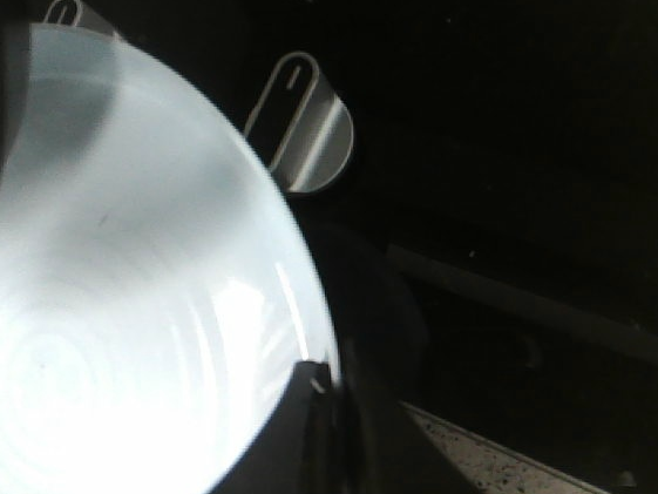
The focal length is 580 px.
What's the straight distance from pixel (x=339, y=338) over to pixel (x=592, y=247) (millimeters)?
Roughly 92 mm.
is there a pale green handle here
No.
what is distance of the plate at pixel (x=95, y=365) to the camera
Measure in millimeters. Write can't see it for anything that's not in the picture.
Roughly 153 mm.
